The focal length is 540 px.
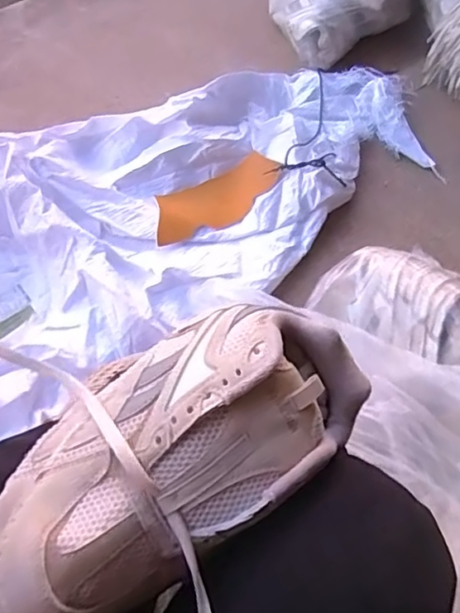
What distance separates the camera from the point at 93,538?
1.044ft

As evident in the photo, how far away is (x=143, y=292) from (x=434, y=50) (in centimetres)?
74.5

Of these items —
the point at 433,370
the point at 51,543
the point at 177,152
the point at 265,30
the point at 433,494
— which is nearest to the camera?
the point at 51,543

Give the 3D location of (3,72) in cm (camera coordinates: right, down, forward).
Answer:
(-47.4, -49.3, 107.3)

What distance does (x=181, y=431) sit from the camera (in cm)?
32.6

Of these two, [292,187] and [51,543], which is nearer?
[51,543]

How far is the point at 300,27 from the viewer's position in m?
1.042

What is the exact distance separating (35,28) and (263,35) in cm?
53.1

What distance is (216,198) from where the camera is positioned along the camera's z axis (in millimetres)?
917

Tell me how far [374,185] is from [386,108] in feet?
0.561

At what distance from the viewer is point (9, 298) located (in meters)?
0.878

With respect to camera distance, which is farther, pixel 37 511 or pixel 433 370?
pixel 433 370

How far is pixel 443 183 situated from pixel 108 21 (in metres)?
0.852

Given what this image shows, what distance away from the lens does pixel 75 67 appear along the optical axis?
1098 millimetres

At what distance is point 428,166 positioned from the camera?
3.181 feet

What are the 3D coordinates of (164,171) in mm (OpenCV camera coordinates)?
(-117, -246, 940)

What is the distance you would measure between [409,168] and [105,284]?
58.3cm

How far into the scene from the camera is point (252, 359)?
0.331 meters

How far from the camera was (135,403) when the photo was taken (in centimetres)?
35.3

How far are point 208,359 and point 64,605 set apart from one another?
0.138 meters

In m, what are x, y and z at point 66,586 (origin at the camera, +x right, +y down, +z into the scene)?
(-0.081, 0.134, 0.311)

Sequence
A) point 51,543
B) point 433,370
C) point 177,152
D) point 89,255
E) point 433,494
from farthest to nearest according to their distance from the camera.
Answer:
1. point 177,152
2. point 89,255
3. point 433,370
4. point 433,494
5. point 51,543

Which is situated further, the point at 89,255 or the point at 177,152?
the point at 177,152
